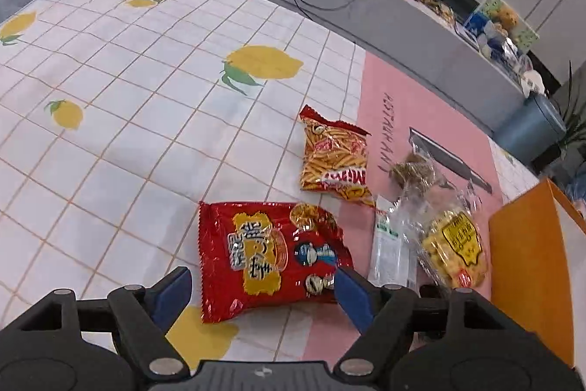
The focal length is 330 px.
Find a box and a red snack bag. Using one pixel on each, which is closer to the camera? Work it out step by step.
Box: pixel (527, 247), depth ≈ 28.5 cm
Red snack bag: pixel (262, 253), depth ≈ 22.5 cm
Compare the depths: 22.5 < 28.5
Closer to the camera: red snack bag
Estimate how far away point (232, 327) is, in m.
0.217
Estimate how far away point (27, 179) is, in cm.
21.5
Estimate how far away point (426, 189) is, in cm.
30.8
